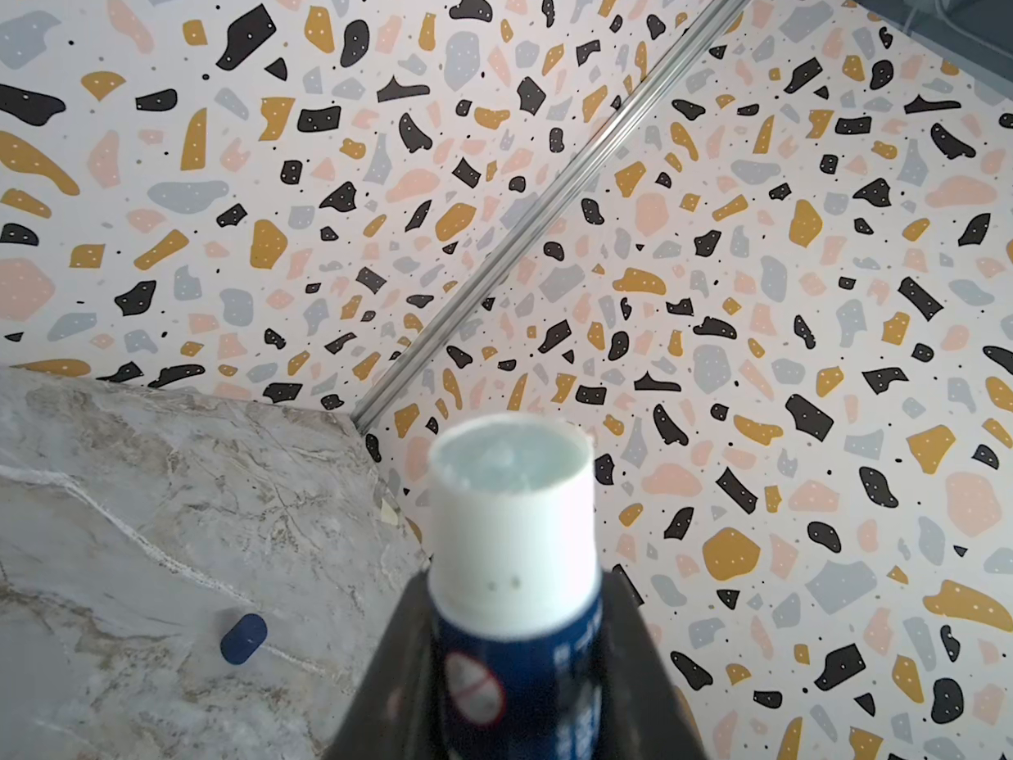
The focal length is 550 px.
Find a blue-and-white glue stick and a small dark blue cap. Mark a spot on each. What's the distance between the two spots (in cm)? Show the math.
Blue-and-white glue stick: at (516, 574), depth ≈ 7.1 cm
Small dark blue cap: at (243, 639), depth ≈ 43.6 cm
Offset across the image ≈ 31.1 cm
Depth offset = 43.6 - 7.1 = 36.5 cm
Distance = √(offset across the image² + depth offset²) = √(31.1² + 36.5²) = 48.0 cm
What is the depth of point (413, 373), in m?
0.887
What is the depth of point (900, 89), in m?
0.738
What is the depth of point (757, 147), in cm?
78.1
